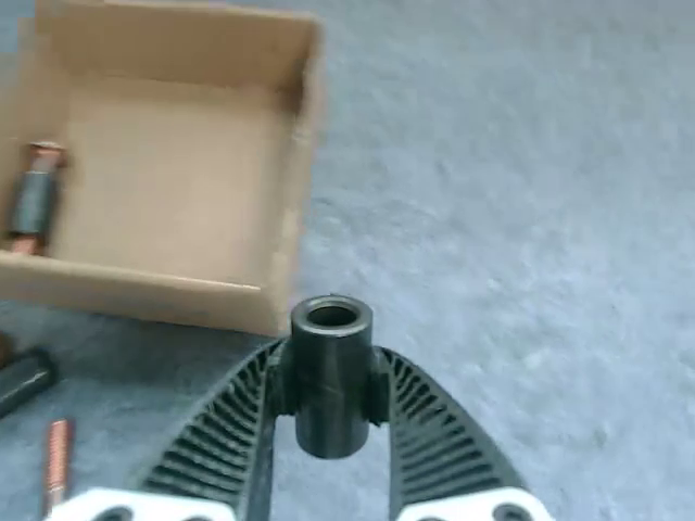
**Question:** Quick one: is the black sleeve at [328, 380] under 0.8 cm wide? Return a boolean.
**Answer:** False

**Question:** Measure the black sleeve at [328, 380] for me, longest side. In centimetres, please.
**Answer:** 4.1 cm

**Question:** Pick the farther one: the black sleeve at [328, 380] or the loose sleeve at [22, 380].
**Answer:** The loose sleeve

